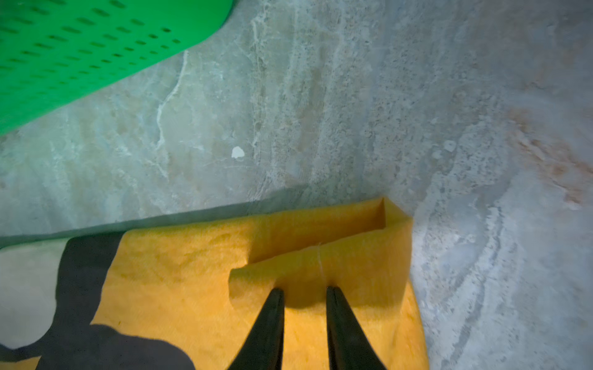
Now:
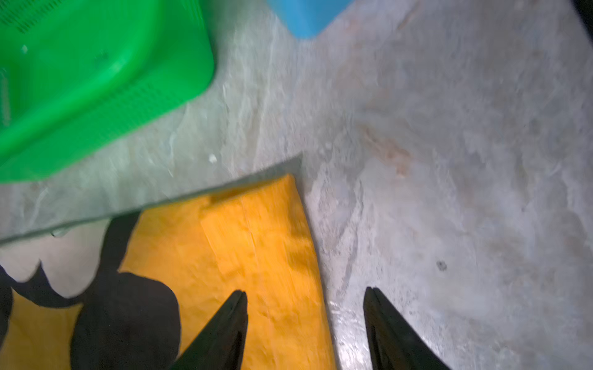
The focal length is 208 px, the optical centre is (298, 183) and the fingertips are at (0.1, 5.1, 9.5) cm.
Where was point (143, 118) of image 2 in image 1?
[106, 76]
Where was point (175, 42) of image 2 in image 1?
out of view
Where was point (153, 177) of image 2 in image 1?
[133, 177]
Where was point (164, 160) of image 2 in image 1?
[148, 150]
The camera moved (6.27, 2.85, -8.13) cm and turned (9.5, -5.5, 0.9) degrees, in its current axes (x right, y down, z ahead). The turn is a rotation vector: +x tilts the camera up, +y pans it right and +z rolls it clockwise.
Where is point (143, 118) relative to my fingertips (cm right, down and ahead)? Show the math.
Same point in image 1: (106, 76)
Lens distortion: small
Corrected for the turn = (106, 76) rotated by (-9.5, 5.5, -0.9) degrees = (149, 125)
Disparity in y = 125 - 118 = 7 px, too small to triangulate
Depth: about 22.4 cm
Right of the camera: about -16.7 cm
Down from the camera: about -6.5 cm
From the fingertips = (right, down, depth) - fingertips = (-16.7, -6.5, 22.4) - (0.1, 5.1, 9.5) = (-16.8, -11.6, 12.9) cm
Between the fingers? no
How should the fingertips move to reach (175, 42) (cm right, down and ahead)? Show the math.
Same point in image 1: out of view, so can't triangulate
Depth: about 16.8 cm
Right of the camera: about -10.0 cm
Down from the camera: about -10.7 cm
From the fingertips = (right, down, depth) - fingertips = (-10.0, -10.7, 16.8) - (0.1, 5.1, 9.5) = (-10.1, -15.8, 7.3) cm
Between the fingers? no
